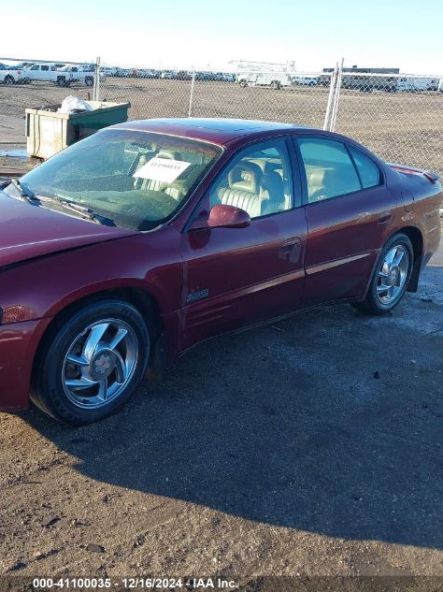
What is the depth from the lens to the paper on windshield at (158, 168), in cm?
430.5
